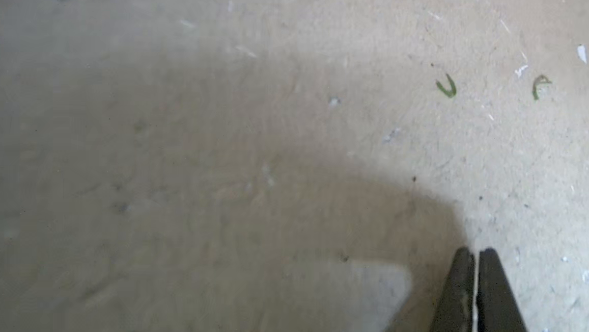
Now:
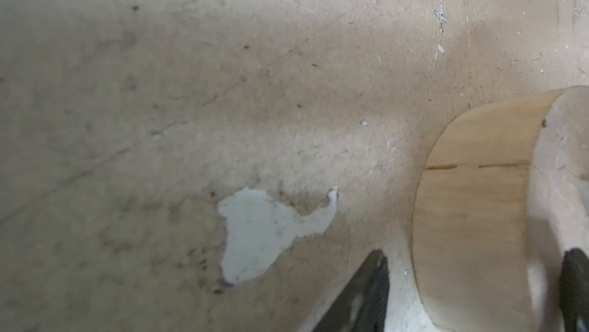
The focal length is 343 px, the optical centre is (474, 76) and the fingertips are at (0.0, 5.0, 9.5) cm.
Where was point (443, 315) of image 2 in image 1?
out of view
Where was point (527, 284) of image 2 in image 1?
out of view
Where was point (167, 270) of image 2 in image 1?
out of view
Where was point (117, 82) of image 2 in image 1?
[406, 248]
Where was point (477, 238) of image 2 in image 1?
out of view
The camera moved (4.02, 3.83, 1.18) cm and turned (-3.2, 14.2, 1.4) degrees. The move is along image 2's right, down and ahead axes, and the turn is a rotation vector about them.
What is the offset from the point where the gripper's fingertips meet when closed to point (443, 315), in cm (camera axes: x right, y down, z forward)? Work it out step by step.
Same point in image 1: out of view, so can't triangulate
Estimated depth ≈ 11.4 cm
Right of the camera ≈ -1.0 cm
Down from the camera ≈ 7.4 cm
From the fingertips = (right, down, depth) - fingertips = (-1.0, 7.4, 11.4) - (0.0, 5.0, 9.5) = (-1.0, 2.4, 1.9) cm
Between the fingers? no
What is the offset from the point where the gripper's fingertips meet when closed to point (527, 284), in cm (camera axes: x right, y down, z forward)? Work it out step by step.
Same point in image 1: out of view, so can't triangulate
Estimated depth ≈ 9.0 cm
Right of the camera ≈ 1.4 cm
Down from the camera ≈ 5.1 cm
From the fingertips = (right, down, depth) - fingertips = (1.4, 5.1, 9.0) - (0.0, 5.0, 9.5) = (1.4, 0.1, -0.5) cm
Between the fingers? yes
